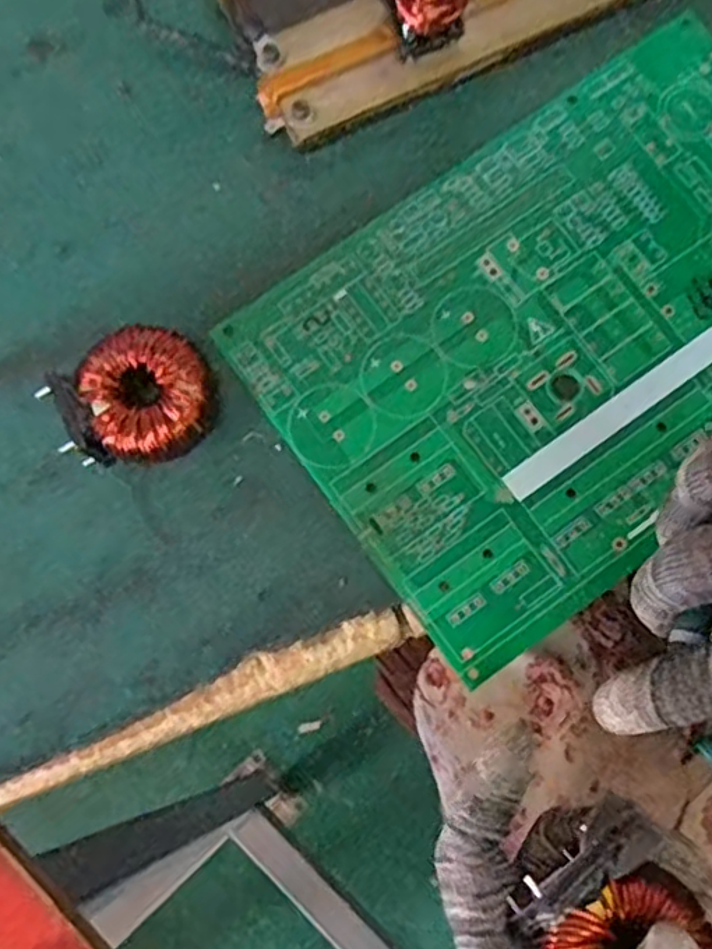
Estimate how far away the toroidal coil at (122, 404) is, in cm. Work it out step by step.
Endpoints: (48, 392), (217, 392)
Actual size ≈ 6.7 cm
Size in pixels = 217 - 48 = 169 px
Focal length ≈ 820 px
Distance from the camera = focal length × actual size / size in pixels = 820 × 6.7 / 169 = 32.5 cm
